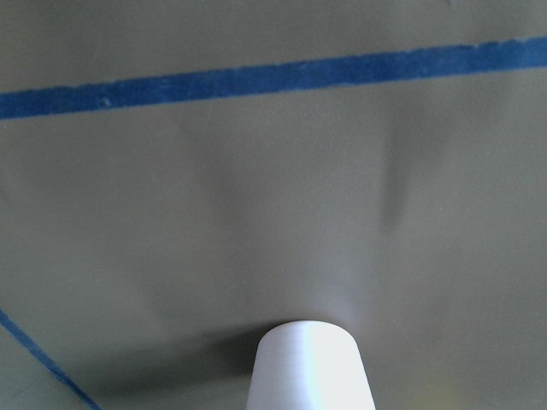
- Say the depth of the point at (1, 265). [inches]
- 7.6 inches
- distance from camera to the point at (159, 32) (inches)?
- 4.6 inches
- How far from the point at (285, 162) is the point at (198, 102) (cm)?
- 3.8 centimetres
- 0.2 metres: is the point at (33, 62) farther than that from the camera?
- Nope
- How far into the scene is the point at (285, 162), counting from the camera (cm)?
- 14.8 centimetres
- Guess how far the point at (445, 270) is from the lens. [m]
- 0.188 metres
